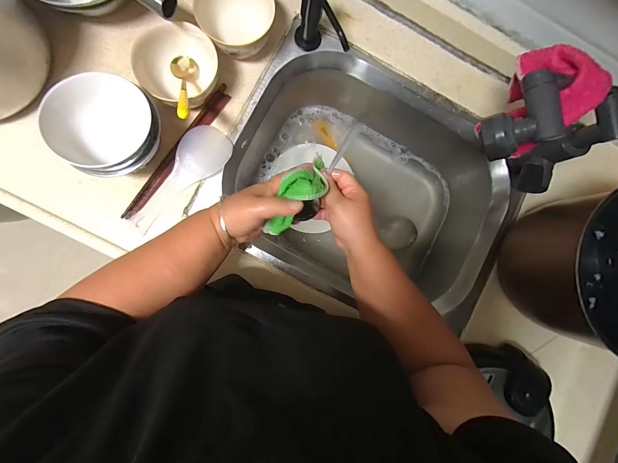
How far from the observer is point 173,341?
0.225 metres

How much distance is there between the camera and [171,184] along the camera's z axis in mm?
451

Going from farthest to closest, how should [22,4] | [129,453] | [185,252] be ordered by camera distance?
[22,4], [185,252], [129,453]

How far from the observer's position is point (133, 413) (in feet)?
0.561

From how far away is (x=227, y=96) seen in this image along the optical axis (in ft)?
1.552

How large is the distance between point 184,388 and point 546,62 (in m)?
0.482

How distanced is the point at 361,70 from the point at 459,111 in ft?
0.618

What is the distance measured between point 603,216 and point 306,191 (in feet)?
1.770

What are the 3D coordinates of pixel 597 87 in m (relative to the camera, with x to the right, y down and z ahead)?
(0.306, -0.153, 0.308)

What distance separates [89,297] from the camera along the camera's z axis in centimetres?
27.4

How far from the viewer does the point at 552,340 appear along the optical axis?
507mm

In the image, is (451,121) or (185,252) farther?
(451,121)

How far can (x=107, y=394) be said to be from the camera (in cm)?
18.0

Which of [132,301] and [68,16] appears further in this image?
[68,16]

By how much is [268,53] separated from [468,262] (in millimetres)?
503

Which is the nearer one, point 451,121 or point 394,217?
point 451,121

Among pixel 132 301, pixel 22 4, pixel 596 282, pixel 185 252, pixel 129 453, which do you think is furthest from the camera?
pixel 596 282

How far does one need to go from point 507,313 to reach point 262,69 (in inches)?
23.37

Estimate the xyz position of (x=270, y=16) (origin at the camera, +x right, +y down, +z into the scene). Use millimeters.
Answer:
(-57, -317, 429)

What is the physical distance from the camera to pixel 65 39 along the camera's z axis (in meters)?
0.445

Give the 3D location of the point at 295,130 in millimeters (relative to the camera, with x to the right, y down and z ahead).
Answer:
(-31, -224, 641)

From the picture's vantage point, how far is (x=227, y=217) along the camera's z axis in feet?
1.098

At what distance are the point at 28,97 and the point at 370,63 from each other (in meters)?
0.529
